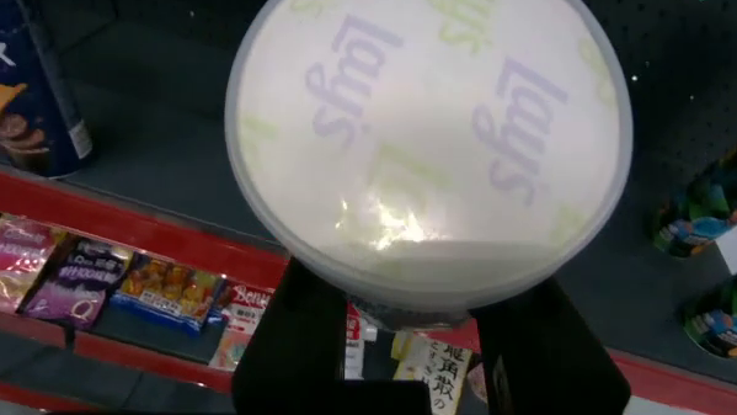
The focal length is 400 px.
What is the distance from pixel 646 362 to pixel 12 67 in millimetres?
602

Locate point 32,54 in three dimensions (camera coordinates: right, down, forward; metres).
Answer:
(-0.243, -0.111, 0.296)

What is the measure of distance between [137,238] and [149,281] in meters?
0.406

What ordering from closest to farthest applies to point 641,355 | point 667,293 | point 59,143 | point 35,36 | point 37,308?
point 35,36 < point 59,143 < point 641,355 < point 667,293 < point 37,308

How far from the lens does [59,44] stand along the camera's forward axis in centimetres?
51.1

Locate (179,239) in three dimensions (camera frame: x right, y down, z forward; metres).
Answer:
(-0.175, 0.030, 0.376)

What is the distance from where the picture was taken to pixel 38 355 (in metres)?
0.983

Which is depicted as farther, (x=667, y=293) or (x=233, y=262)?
(x=667, y=293)

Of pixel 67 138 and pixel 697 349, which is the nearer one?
pixel 67 138

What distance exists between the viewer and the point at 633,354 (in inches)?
16.01

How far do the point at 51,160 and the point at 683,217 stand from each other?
67.5 cm

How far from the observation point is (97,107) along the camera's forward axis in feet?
1.493

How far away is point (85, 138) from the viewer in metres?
0.380

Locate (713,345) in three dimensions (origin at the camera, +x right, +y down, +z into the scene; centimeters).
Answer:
(36.2, 14.5, 42.5)

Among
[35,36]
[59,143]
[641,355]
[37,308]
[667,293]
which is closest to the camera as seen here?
[35,36]

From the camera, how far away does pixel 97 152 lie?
1.360ft

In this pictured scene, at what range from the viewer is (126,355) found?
69.9cm

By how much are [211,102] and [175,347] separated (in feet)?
1.451

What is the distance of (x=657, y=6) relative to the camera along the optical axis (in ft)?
1.474

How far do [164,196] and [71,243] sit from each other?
19.84 inches

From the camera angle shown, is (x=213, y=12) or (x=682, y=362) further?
(x=213, y=12)

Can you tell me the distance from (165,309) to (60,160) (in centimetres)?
41.7

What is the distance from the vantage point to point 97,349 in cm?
69.8
